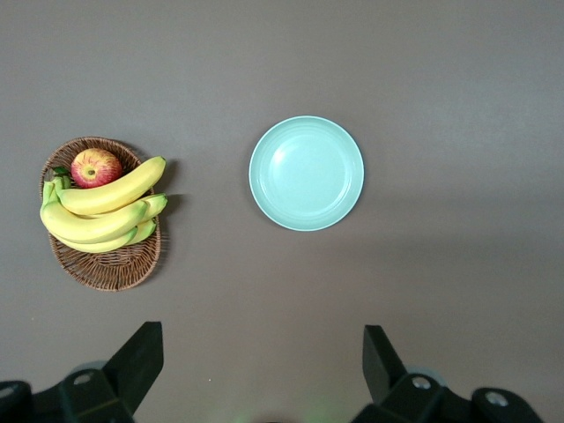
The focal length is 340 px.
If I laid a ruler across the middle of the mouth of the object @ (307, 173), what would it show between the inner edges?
186 millimetres

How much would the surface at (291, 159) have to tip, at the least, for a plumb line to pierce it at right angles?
1 deg

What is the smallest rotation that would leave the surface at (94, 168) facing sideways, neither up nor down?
79 deg

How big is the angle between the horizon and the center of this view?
81 deg

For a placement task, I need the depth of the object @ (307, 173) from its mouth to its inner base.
17 millimetres

